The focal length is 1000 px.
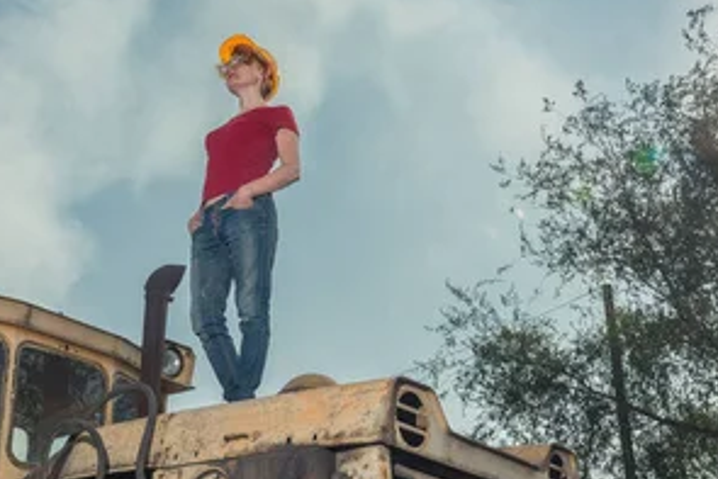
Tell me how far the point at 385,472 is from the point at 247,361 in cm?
184

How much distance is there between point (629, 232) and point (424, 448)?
1504cm

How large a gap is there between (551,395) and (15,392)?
1385cm

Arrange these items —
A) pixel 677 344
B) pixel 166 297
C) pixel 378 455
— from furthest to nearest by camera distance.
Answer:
pixel 677 344, pixel 166 297, pixel 378 455

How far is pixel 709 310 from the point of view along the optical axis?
16327 millimetres

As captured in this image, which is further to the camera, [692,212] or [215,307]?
[692,212]

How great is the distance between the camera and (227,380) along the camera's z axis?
4.68m

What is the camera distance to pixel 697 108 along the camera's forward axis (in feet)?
56.6

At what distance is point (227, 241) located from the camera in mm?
4858

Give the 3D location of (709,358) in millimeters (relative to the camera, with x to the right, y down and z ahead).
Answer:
(5697, 1955, 16423)

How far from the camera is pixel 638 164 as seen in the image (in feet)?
57.8

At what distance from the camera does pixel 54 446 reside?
472 centimetres

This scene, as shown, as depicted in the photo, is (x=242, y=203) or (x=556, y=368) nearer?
(x=242, y=203)

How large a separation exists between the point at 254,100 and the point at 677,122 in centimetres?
1360

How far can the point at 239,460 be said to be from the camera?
3.13m

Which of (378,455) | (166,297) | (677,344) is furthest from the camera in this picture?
(677,344)

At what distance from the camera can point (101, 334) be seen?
5054mm

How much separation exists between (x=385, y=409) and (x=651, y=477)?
14.6 metres

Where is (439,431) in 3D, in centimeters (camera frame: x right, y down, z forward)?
(26, 61, 317)

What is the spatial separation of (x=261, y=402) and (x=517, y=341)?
14795 mm

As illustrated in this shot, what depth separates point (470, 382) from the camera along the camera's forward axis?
58.0ft

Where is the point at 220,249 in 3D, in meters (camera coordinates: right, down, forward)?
(-0.68, 0.05, 4.89)

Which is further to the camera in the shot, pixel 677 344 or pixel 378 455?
pixel 677 344
